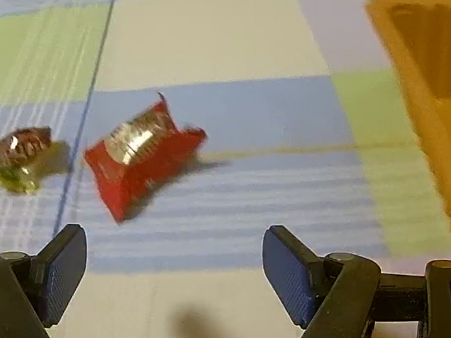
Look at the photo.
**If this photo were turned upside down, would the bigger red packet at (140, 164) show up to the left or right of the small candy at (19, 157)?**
left

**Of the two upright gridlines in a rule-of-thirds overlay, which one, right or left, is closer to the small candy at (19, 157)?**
left

